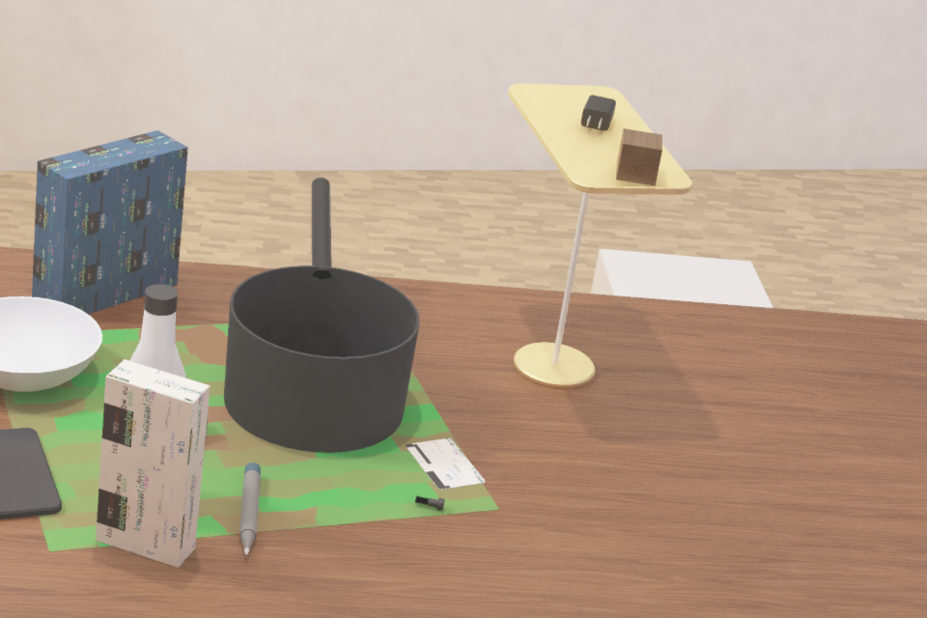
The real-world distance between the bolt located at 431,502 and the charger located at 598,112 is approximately 0.47 m.
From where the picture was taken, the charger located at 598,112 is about 2.14 m away.
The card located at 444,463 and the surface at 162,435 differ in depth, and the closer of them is the surface at 162,435.
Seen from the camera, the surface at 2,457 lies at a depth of 1.95 m.
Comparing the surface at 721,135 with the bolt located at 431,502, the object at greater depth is the surface at 721,135.
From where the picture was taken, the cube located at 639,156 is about 2.03 m away.
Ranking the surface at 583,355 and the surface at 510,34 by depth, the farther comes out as the surface at 510,34.
